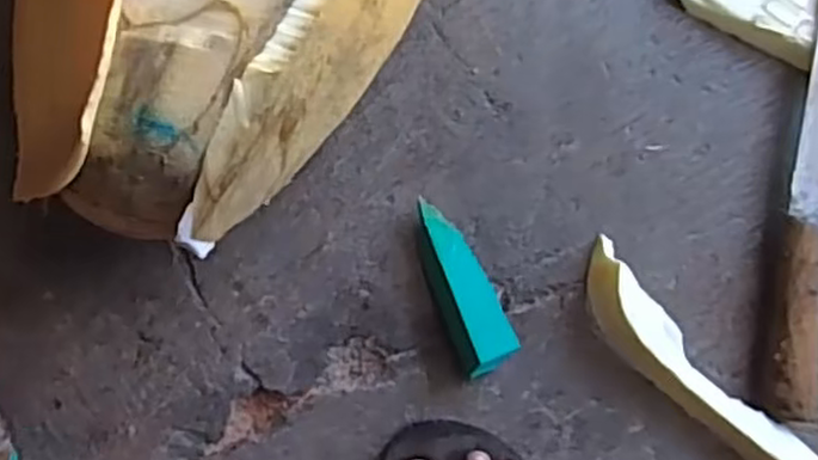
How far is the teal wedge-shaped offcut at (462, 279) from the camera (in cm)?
59.7
